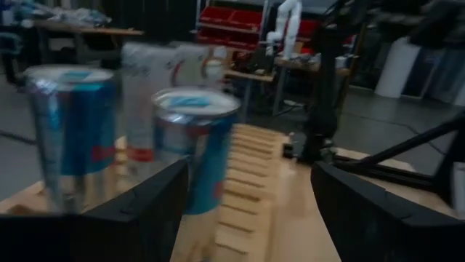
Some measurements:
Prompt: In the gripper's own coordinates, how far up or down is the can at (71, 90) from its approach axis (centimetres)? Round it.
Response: It's 3 centimetres up.

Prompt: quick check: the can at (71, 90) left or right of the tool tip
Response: Looks like left.

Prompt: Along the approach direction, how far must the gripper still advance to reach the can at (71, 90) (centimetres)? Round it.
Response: About 5 centimetres, forward only.

